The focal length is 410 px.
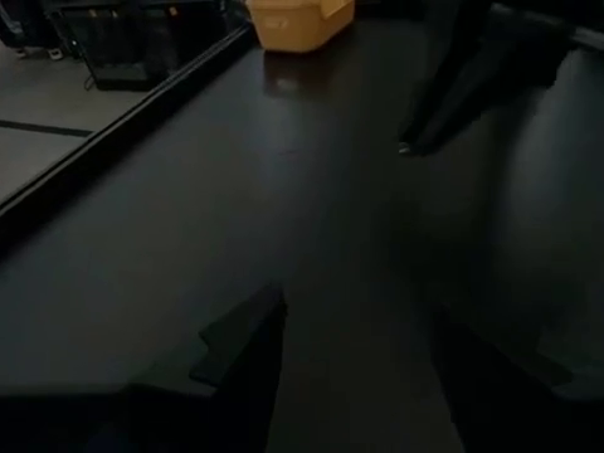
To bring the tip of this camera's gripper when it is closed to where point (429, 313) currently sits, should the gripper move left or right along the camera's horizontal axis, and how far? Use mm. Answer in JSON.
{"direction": "right", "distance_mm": 57}

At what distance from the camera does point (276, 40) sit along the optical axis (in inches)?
20.17

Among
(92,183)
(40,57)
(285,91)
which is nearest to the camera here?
(92,183)

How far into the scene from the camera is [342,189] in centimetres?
30.8

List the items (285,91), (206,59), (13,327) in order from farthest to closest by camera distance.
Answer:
(206,59) > (285,91) > (13,327)

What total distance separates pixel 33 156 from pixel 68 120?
1.338 feet

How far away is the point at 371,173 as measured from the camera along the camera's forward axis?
0.32 metres

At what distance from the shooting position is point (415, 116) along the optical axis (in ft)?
0.77

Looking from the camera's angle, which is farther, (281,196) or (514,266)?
(281,196)

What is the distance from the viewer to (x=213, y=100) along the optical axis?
0.46 metres

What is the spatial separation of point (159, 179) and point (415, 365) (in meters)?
0.26

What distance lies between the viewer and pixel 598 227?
245mm

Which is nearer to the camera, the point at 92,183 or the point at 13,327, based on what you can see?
the point at 13,327

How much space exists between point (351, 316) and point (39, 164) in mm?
2431

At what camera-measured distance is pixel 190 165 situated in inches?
14.31

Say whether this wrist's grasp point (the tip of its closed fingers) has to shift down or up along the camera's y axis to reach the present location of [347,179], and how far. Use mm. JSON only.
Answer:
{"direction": "up", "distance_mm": 57}

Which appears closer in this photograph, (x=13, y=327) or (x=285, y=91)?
(x=13, y=327)

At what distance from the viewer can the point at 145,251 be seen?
289 millimetres

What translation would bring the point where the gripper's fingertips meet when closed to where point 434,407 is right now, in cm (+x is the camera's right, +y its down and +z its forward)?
(4.8, 6.3, 7.4)

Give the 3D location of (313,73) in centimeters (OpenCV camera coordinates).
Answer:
(1.4, -17.6, 47.0)

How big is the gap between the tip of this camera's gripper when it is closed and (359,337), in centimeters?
11.4

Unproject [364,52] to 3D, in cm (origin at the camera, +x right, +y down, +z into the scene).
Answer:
(7.6, -21.4, 49.8)

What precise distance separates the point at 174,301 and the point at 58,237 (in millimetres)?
131

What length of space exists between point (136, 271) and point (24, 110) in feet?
10.37

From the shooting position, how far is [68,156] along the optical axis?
36.8cm

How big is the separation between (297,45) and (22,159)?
231.8cm

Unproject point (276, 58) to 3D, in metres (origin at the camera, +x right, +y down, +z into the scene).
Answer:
(-0.033, -0.214, 0.520)
